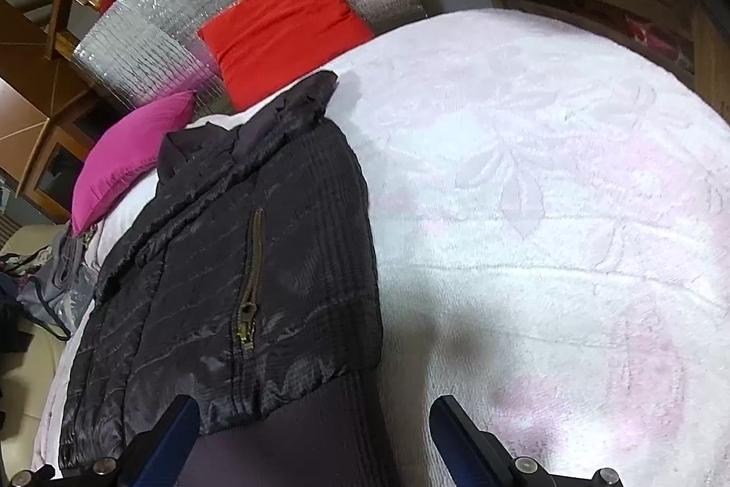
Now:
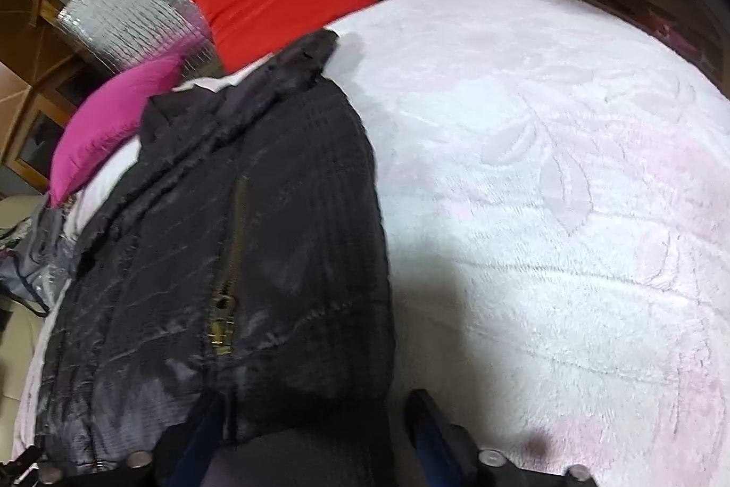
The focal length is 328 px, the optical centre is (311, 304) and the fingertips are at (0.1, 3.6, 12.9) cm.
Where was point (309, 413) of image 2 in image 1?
[315, 383]
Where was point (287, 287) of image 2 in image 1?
[299, 292]
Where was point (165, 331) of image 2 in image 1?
[197, 335]
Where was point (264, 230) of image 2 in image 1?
[279, 251]
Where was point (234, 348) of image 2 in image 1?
[256, 343]
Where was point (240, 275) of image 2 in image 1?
[260, 287]
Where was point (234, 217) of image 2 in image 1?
[253, 242]
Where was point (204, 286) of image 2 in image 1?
[230, 298]
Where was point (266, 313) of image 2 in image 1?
[283, 313]
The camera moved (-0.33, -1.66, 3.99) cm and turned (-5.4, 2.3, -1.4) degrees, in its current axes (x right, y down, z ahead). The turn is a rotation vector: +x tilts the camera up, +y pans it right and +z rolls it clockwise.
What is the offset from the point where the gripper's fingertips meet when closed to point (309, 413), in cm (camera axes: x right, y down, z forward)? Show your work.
Same point in image 1: (315, 383)
Lens distortion: small
Corrected for the turn = (315, 383) rotated by (5.4, -2.3, 1.4) degrees = (300, 351)
Disparity in y = 351 - 413 = -62 px
Pixels from centre = 351 - 304 = 47 px
Depth = (focal length * move down - pixels from centre * move ahead) / disparity = (328 * (-1.66) - 47 * 3.99) / (-62) = (-544.48 - 187.53) / (-62) = -732.01 / (-62) = 11.8 cm
Right of the camera ~ -0.1 cm
Down from the camera ~ 4.1 cm
Offset = (right, down, depth) - fingertips = (-0.1, 4.1, 11.8) - (0.1, 3.6, 12.9) = (-0.2, 0.5, -1.1) cm
Between the fingers? yes
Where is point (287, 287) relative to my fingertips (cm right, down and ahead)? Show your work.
Same point in image 1: (299, 292)
Lens distortion: small
Corrected for the turn = (299, 292) rotated by (5.4, -2.3, 1.4) degrees = (286, 260)
Disparity in y = 260 - 287 = -27 px
Pixels from centre = 260 - 304 = -44 px
Depth = (focal length * move down - pixels from centre * move ahead) / disparity = (328 * (-1.66) - (-44) * 3.99) / (-27) = (-544.48 - (-175.56)) / (-27) = -368.92 / (-27) = 13.7 cm
Right of the camera = (x - centre x) * depth / focal length = (287 - 311) * 13.7 / 328 = -1.0 cm
Down from the camera = (y - centre y) * depth / focal length = (287 - 304) * 13.7 / 328 = -0.7 cm
Offset = (right, down, depth) - fingertips = (-1.0, -0.7, 13.7) - (0.1, 3.6, 12.9) = (-1.1, -4.3, 0.8) cm
Between the fingers? no
